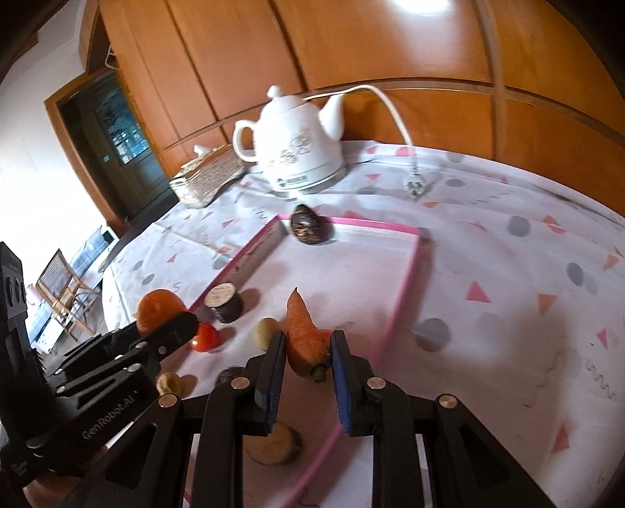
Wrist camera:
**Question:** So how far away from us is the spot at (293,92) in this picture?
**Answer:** It's about 424 mm away.

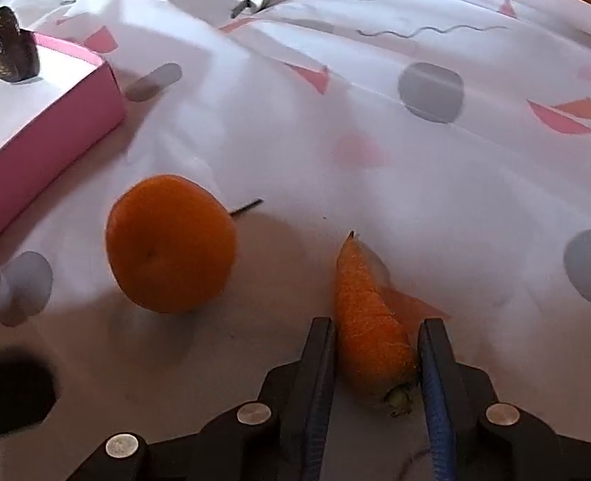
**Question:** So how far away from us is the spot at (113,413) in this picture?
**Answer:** It's about 116 mm away.

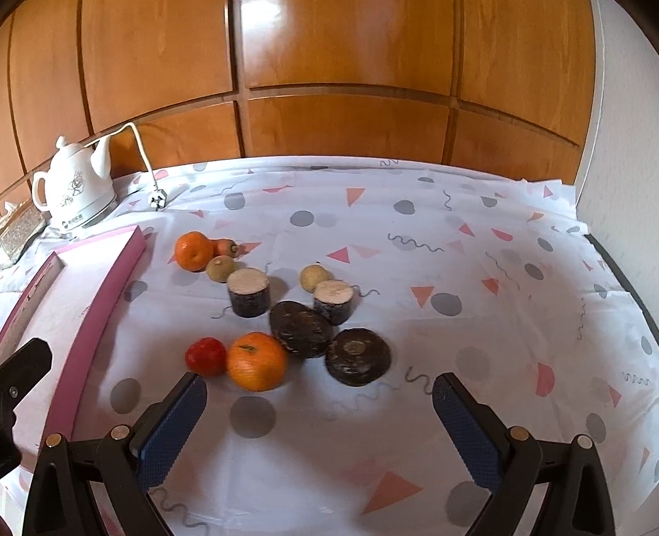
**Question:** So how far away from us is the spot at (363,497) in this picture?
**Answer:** It's about 111 mm away.

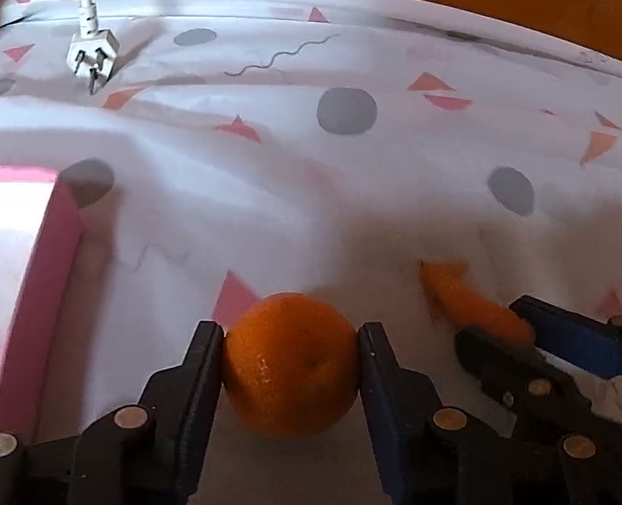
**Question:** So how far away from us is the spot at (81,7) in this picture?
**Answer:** It's about 202 mm away.

